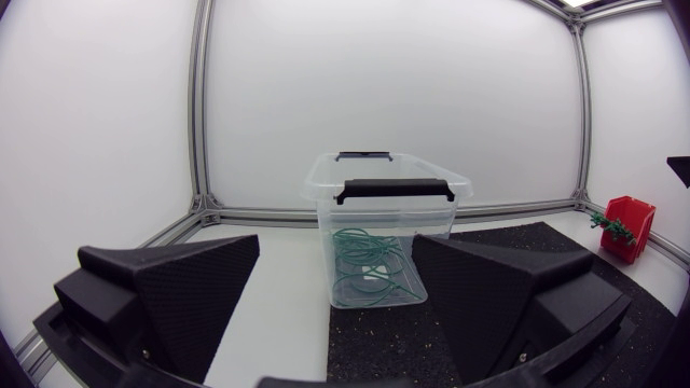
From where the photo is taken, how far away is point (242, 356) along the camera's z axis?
208 millimetres

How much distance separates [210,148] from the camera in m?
0.616

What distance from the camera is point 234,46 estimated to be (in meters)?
0.561

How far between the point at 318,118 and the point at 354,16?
0.291 metres

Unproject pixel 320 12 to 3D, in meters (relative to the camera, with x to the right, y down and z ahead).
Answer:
(-0.037, -0.429, 0.540)

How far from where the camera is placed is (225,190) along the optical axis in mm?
639

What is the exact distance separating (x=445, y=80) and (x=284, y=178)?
505 mm

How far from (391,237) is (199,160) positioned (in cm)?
54.6

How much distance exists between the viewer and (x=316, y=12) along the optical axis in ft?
1.771

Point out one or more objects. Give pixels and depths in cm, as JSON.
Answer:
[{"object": "bin", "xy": [432, 184], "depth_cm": 22.8}]

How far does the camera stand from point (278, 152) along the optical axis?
0.616m

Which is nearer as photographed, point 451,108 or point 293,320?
point 293,320

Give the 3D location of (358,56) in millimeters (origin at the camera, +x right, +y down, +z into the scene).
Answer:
(59, -300, 563)

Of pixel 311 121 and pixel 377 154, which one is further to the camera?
pixel 311 121

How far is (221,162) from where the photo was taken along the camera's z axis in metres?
0.623

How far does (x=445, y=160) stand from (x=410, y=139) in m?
0.118

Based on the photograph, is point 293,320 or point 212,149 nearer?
point 293,320

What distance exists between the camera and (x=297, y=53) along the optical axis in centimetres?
56.5
